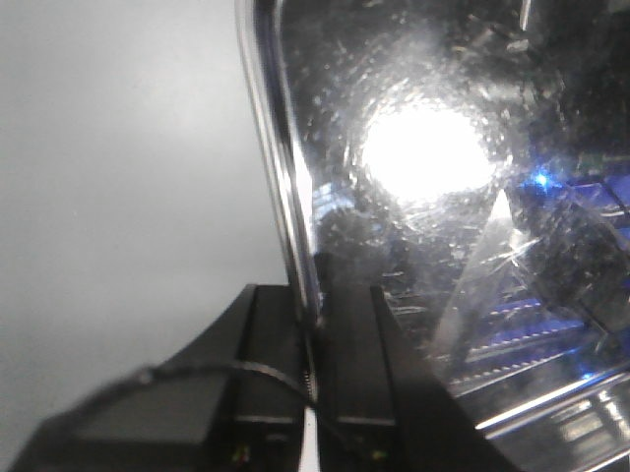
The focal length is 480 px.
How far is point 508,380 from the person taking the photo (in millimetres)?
191

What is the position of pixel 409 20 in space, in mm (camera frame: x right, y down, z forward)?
(30, -55, 138)

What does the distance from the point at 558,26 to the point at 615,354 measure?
0.13m

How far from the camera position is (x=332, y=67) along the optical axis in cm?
13.4

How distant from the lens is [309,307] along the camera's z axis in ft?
0.36

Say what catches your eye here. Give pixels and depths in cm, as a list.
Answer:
- tray (433,156): 15.5 cm

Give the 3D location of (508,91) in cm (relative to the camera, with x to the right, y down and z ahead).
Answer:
(6.5, -3.9, 15.5)

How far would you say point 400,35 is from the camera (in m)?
0.14

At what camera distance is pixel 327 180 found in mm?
140

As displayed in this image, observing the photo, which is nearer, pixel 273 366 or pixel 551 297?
pixel 273 366

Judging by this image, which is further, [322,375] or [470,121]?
[470,121]

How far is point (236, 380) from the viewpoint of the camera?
0.08 meters

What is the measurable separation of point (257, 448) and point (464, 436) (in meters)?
0.03

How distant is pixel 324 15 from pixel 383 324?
0.277ft

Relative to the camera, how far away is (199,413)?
6.5cm

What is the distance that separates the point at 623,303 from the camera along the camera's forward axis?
0.18m

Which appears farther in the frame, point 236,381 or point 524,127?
point 524,127

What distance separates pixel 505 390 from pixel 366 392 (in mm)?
136
